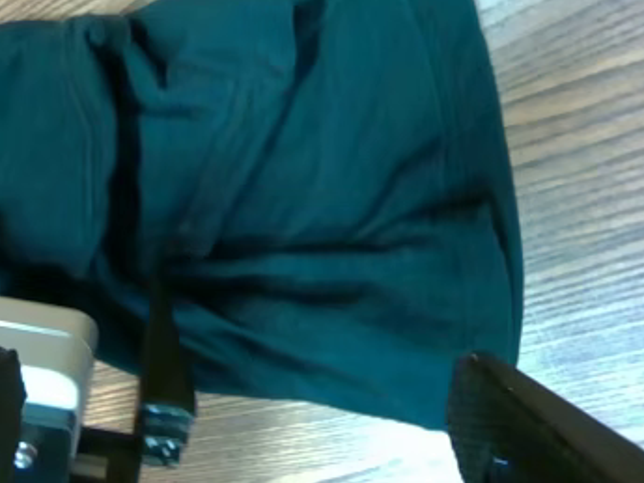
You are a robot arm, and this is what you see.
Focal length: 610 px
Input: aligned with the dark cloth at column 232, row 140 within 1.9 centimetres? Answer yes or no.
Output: no
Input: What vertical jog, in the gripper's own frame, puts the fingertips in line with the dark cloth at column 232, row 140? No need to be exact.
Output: Go 4 centimetres down.
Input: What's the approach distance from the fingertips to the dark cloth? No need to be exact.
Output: 20 centimetres from the fingertips.
